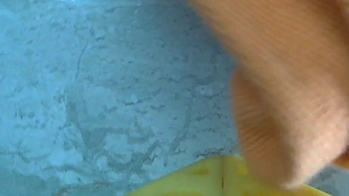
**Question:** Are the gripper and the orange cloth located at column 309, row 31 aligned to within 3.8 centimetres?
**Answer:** no

